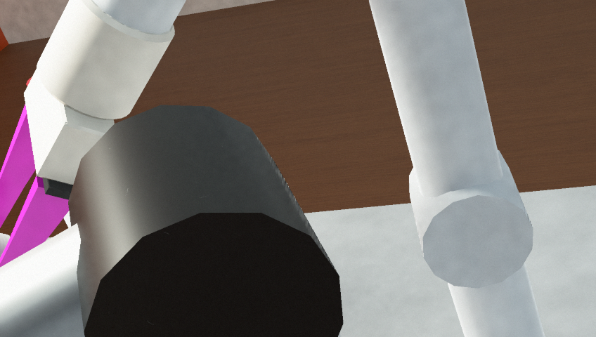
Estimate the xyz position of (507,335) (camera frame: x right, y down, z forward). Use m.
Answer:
(0.143, 0.114, 0.700)

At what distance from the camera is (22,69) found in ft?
15.32

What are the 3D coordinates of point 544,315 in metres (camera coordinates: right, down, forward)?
(0.204, 0.122, 0.851)

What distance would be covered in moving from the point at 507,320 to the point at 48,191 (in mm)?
314

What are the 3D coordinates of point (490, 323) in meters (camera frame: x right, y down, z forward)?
(0.130, 0.105, 0.695)

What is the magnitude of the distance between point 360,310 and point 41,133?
0.41 metres

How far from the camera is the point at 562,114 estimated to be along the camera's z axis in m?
2.84

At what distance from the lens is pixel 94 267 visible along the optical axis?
28.2 cm

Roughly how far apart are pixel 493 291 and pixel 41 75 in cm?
32.1

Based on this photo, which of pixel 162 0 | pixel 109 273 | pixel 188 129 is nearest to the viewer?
pixel 109 273

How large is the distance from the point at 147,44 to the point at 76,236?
0.941ft

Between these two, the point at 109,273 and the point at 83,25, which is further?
the point at 83,25

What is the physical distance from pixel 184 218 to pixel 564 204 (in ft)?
2.48

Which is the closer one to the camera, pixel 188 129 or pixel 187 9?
pixel 188 129

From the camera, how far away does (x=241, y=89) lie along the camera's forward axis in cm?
368.9

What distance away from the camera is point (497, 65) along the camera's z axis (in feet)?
10.53

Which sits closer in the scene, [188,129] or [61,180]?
[188,129]

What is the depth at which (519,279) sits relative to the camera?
2.257 ft

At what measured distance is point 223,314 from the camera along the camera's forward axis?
286 mm

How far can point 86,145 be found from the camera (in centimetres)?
60.2

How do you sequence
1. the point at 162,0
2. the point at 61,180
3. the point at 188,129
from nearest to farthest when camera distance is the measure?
1. the point at 188,129
2. the point at 162,0
3. the point at 61,180

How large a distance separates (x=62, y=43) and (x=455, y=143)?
0.24m

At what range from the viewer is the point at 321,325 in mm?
296
